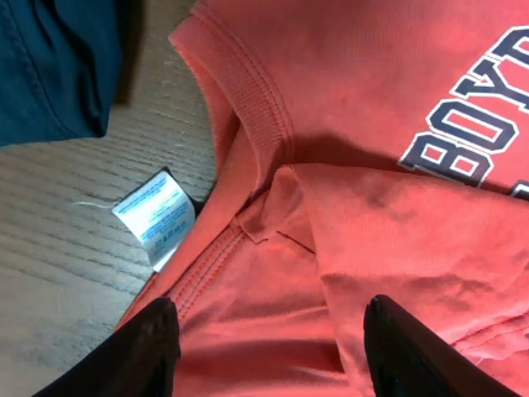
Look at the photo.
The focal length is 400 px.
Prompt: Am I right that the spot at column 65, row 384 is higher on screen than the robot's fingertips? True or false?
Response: False

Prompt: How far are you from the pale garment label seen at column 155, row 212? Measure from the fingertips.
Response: About 113 millimeters

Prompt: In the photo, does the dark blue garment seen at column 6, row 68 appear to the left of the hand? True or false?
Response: True

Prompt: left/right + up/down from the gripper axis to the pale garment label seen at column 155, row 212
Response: Left by 56 millimeters, down by 28 millimeters

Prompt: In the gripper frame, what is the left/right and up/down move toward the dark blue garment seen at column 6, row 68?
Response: Left by 92 millimeters, up by 44 millimeters

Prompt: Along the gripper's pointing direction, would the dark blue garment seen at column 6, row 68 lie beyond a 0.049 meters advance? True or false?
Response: True

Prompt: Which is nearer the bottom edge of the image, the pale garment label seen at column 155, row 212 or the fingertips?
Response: The fingertips

